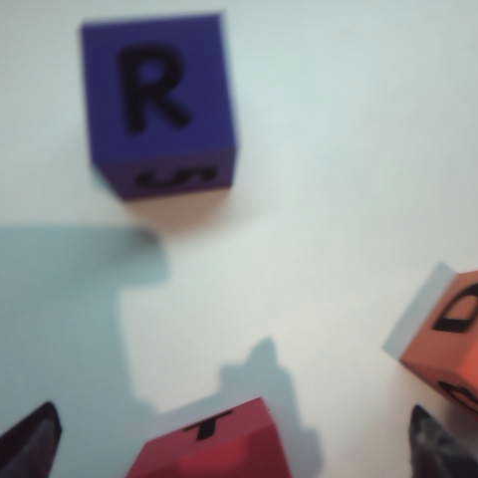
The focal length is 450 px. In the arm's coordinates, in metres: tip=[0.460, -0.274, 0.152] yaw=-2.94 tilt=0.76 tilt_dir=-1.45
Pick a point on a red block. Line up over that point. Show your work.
Red block: pixel (235, 443)
Spot straight below the gripper: (234, 386)
Error right in the image ≈ 0.001 m
Error up in the image ≈ -0.014 m
Image right, in the arm's axes = (cos(yaw), sin(yaw)) = (cos(-2.94), sin(-2.94)) = (-0.980, -0.200)
Image up, in the arm's axes = (-sin(yaw), cos(yaw)) = (0.200, -0.980)
Move = error right × image right + error up × image up = 0.001 × (-0.980, -0.200) + (-0.014) × (0.200, -0.980) = (-0.004, 0.014) m
New position = tip + move = (0.460, -0.274) + (-0.004, 0.014) = (0.456, -0.260) m
Length of the move = √((-0.004)² + 0.014²) = 0.015 m
Already lined up (within 0.02 m)? 0.015 < 0.02, so yes
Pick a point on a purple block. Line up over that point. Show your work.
Purple block: pixel (158, 100)
Spot straight below the gripper: (234, 386)
Error right in the image ≈ -0.030 m
Error up in the image ≈ 0.097 m
Image right, in the arm's axes = (cos(yaw), sin(yaw)) = (cos(-2.94), sin(-2.94)) = (-0.980, -0.200)
Image up, in the arm's axes = (-sin(yaw), cos(yaw)) = (0.200, -0.980)
Move = error right × image right + error up × image up = -0.030 × (-0.980, -0.200) + 0.097 × (0.200, -0.980) = (0.049, -0.089) m
New position = tip + move = (0.460, -0.274) + (0.049, -0.089) = (0.509, -0.363) m
Length of the move = √(0.049² + (-0.089)²) = 0.102 m
Already lined up (within 0.02 m)? 0.102 ≥ 0.02, so no
